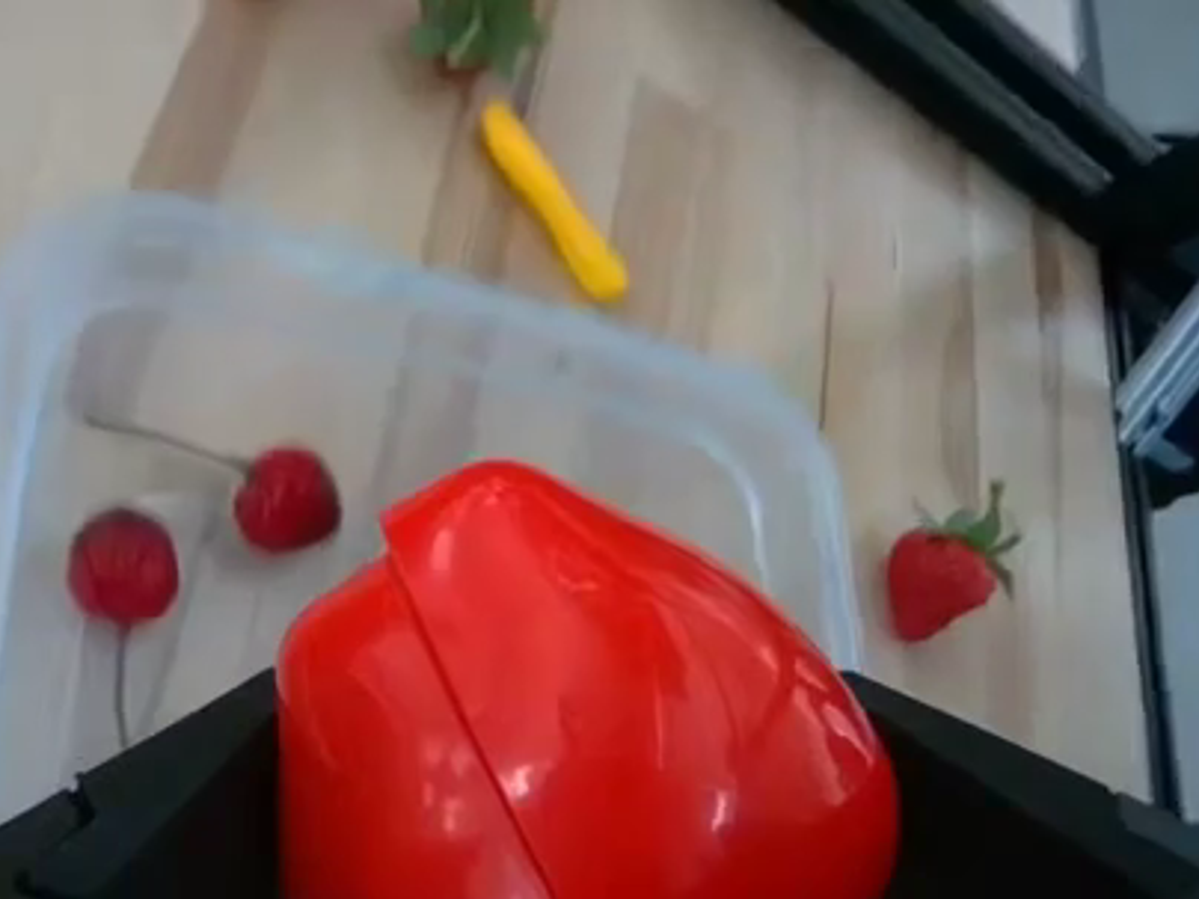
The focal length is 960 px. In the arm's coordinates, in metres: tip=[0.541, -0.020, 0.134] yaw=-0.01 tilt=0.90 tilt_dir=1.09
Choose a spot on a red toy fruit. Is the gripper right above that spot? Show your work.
Red toy fruit: at (586, 787)
Where the gripper would land: (559, 711)
Error right in the image ≈ -0.016 m, ignoring height (the point only appears right of the landing spot because of the viewpoint)
Error up in the image ≈ -0.014 m
Image right, in the arm's axes = (cos(yaw), sin(yaw)) = (cos(-0.01), sin(-0.01)) = (1.000, -0.010)
Image up, in the arm's axes = (-sin(yaw), cos(yaw)) = (0.010, 1.000)
Move = error right · image right + error up · image up = -0.016 · (1.000, -0.010) + (-0.014) · (0.010, 1.000) = (-0.016, -0.014) m
Target = tip + move = (0.541, -0.020) + (-0.016, -0.014) = (0.525, -0.034) m
Length of the move = √((-0.016)² + (-0.014)²) = 0.021 m
Lined up (within 0.02 m)? 0.021 ≥ 0.02, so no
